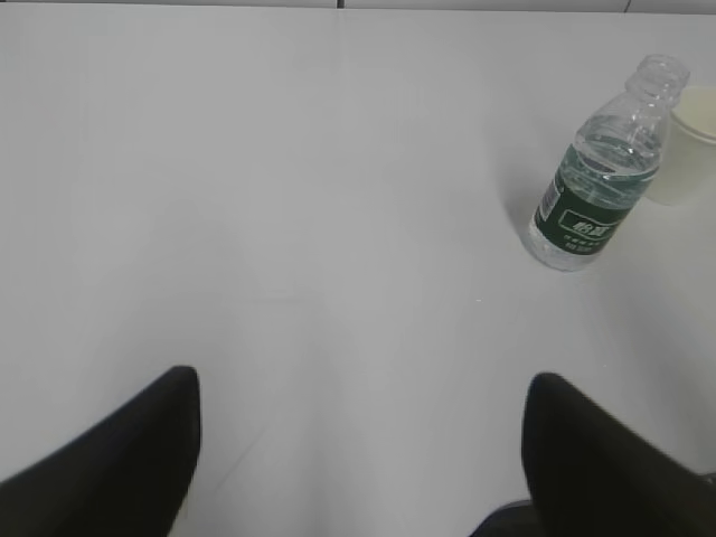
(1) How far is the bottle from the end of the gripper fingers? [mm]
Solution: 299
(2) teleop check: sideways distance from claw to the cup? [mm] Count right as positive.
Solution: 262
(3) What's the remaining forward stroke to the cup? [mm]
Solution: 344
